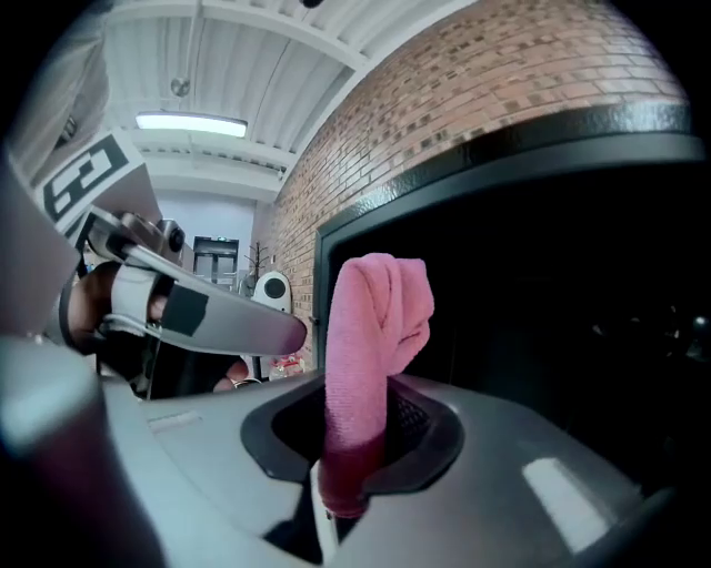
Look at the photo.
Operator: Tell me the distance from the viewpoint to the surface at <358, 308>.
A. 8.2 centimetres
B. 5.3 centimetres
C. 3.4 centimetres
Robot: A
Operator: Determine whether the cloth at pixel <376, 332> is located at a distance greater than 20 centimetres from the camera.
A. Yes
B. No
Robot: B
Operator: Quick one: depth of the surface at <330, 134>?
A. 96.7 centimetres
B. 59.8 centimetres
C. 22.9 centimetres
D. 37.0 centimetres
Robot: A
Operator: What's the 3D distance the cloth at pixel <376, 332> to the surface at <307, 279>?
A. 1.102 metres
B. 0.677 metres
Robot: A
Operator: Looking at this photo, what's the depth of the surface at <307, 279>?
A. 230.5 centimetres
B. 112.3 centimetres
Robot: B
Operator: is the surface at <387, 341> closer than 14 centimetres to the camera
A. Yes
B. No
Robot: A
